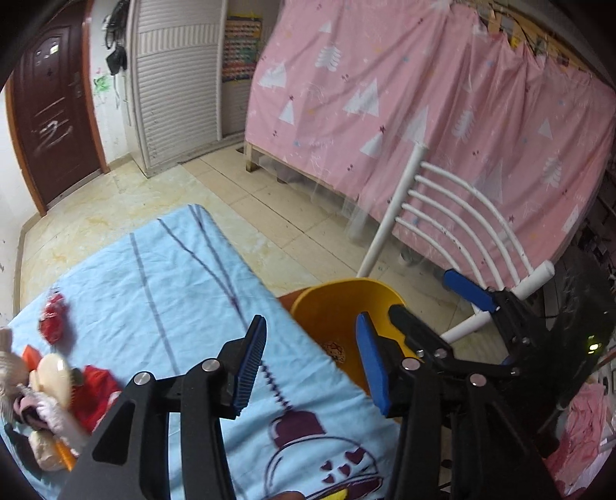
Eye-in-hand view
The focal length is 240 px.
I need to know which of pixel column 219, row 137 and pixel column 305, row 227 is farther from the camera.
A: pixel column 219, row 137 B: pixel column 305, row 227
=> A
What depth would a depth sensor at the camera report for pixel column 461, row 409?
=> 0.2 ft
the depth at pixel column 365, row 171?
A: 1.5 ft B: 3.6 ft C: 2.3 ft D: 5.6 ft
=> B
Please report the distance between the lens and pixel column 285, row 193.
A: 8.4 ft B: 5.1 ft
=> B
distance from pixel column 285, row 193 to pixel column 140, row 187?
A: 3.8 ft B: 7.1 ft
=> A
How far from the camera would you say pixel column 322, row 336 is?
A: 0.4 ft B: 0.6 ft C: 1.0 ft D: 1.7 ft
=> D
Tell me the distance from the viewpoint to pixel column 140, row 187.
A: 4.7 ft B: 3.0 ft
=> A
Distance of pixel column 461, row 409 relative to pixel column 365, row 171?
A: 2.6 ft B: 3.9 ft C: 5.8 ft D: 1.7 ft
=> B
